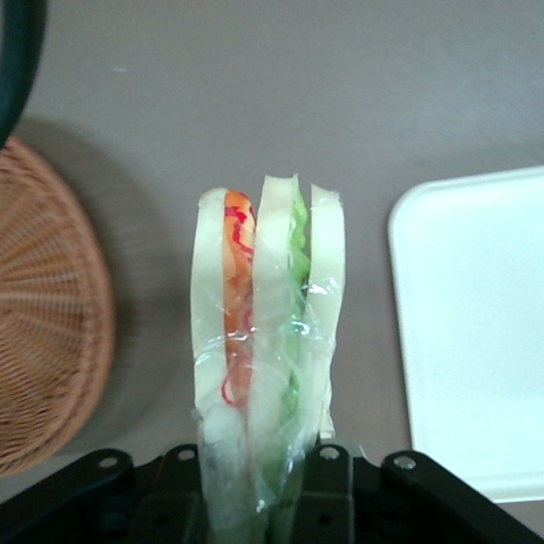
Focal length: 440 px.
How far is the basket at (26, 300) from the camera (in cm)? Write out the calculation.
Actual size ≈ 24.1 cm
Edges: (27, 147), (27, 467)
Size in pixels = 467 - 147 = 320 px
Depth = focal length × actual size / size in pixels = 440 × 24.1 / 320 = 33.1 cm
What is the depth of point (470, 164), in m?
0.323
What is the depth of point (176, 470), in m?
0.109
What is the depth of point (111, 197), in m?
0.352
